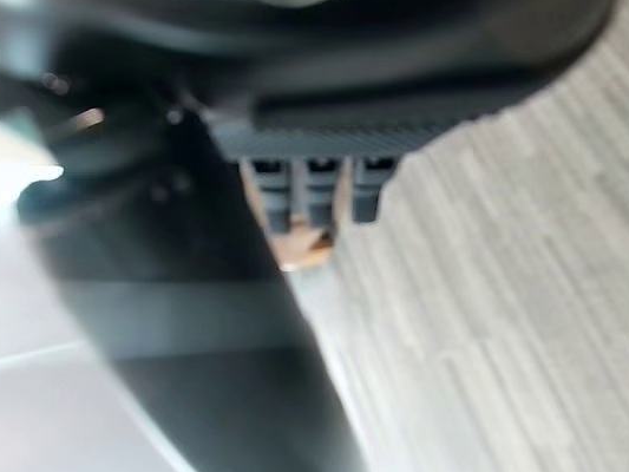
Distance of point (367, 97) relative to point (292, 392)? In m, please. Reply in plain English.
Point (367, 97) lies at a distance from point (292, 392) of about 0.059 meters.

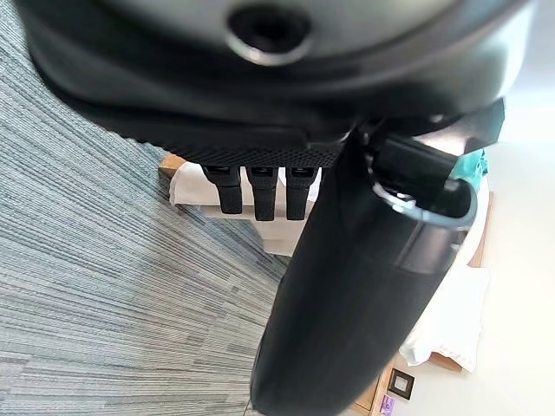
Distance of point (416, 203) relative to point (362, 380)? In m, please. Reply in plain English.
Point (416, 203) lies at a distance from point (362, 380) of about 0.053 meters.

